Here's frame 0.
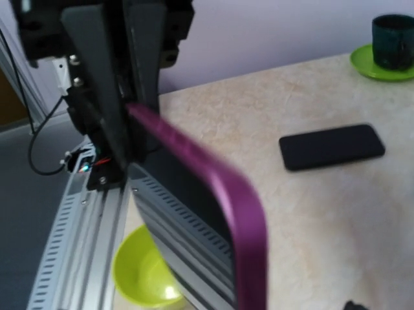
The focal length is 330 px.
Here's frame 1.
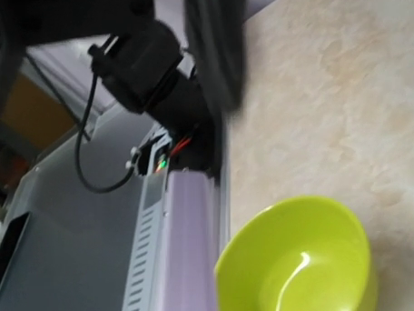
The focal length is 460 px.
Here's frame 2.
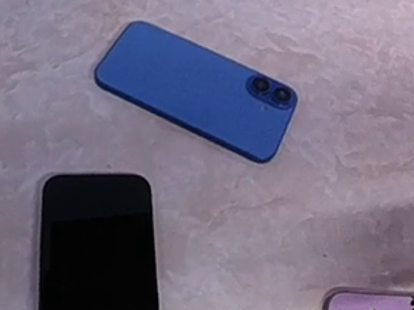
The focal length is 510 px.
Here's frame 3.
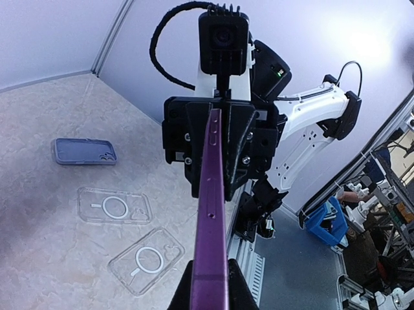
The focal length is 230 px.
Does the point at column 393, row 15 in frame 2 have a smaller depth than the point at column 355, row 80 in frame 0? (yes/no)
yes
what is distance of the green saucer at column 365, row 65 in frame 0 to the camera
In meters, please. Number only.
0.601
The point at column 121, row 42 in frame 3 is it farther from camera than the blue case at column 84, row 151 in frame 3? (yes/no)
yes
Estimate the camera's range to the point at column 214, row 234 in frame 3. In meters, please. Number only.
0.074
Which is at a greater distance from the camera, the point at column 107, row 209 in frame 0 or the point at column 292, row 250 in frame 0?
point at column 107, row 209 in frame 0
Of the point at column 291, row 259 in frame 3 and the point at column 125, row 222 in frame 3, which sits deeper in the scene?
point at column 291, row 259 in frame 3
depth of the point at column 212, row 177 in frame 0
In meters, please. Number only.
0.069
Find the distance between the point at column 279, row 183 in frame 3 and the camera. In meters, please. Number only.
0.559
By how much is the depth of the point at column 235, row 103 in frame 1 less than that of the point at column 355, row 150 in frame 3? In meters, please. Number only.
0.602
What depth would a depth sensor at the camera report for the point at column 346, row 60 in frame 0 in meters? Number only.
0.637
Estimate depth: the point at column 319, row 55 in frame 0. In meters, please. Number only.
0.709
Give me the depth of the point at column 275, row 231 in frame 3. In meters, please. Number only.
0.678
